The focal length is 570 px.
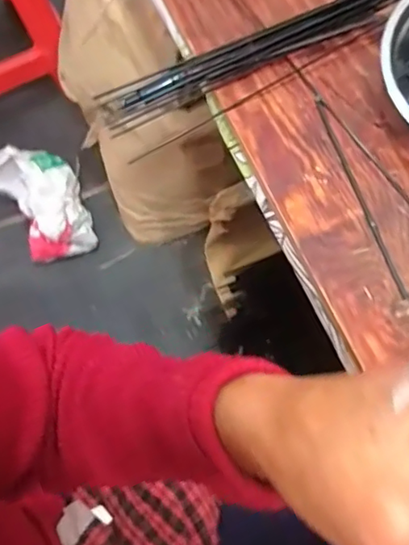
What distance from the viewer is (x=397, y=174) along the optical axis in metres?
0.533

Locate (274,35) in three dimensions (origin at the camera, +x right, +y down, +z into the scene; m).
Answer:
(0.073, -0.247, 0.574)

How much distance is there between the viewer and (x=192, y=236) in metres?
1.336

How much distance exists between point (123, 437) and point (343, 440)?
0.162 metres

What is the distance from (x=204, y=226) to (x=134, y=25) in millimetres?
484

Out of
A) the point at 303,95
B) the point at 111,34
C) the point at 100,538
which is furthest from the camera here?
the point at 111,34

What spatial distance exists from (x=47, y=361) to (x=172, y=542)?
244 millimetres

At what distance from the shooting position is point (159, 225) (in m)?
1.300

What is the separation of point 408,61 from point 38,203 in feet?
3.130

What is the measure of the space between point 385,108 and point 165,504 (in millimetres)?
426

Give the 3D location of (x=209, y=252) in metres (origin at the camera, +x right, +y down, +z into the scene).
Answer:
(0.012, -0.052, 1.299)

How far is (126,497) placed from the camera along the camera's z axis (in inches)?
21.11

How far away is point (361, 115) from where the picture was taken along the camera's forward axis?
0.564 meters

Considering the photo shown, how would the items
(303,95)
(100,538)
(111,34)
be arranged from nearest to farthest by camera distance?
(100,538) → (303,95) → (111,34)

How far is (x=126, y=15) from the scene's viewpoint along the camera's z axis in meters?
0.951

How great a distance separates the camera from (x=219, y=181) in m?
1.120

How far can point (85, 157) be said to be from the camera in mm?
1452

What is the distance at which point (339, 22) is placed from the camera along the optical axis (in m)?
0.584

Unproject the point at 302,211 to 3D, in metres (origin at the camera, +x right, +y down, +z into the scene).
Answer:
(0.090, -0.058, 0.522)

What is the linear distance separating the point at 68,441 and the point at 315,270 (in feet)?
0.886

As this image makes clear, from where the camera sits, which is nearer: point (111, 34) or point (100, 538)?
point (100, 538)
